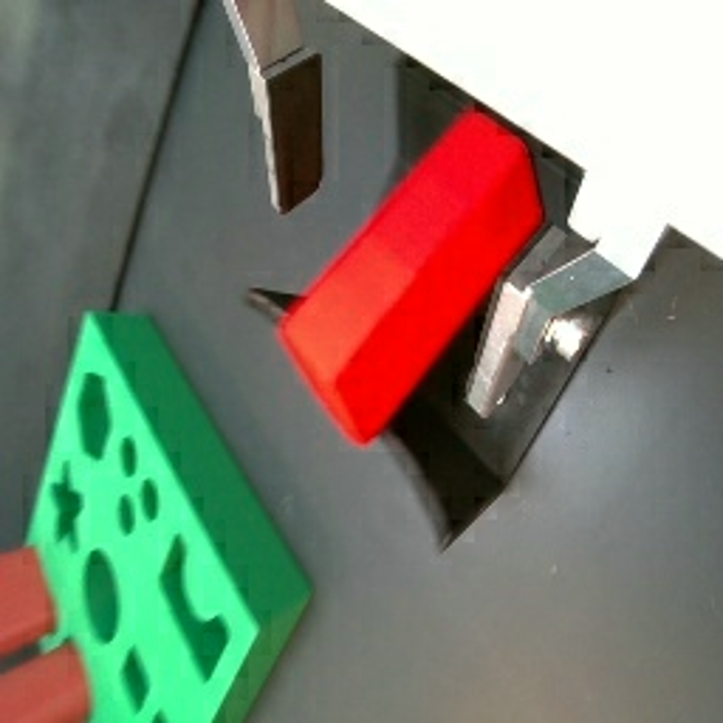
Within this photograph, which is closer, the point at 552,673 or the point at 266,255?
the point at 552,673

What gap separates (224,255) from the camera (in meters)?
0.322

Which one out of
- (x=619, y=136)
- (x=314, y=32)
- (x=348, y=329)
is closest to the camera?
(x=619, y=136)

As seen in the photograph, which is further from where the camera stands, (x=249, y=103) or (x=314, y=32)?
(x=249, y=103)

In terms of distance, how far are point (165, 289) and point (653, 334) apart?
33.4 centimetres

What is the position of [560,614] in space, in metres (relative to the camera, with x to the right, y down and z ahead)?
(0.095, 0.085, 0.200)

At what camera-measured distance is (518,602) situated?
0.689 ft

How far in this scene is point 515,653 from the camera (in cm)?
21.1

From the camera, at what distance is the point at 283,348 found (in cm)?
29.1

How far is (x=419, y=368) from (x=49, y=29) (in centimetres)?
34.2

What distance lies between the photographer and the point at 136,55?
0.331 meters

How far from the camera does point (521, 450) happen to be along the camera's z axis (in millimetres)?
202

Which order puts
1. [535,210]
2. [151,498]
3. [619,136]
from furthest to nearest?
1. [151,498]
2. [535,210]
3. [619,136]

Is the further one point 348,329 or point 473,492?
point 473,492

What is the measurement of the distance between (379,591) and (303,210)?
180 mm

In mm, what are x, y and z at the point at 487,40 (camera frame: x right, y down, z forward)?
(23, -41, 74)

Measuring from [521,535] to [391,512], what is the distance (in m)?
0.070

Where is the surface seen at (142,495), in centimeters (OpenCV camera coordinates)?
(-14.3, 6.7, 30.0)

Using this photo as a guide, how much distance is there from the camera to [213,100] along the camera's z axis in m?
0.327

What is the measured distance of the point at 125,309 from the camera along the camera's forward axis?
395mm

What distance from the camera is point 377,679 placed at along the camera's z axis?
25.4 centimetres

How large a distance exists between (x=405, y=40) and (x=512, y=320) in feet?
0.183

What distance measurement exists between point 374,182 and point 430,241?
10.6 centimetres
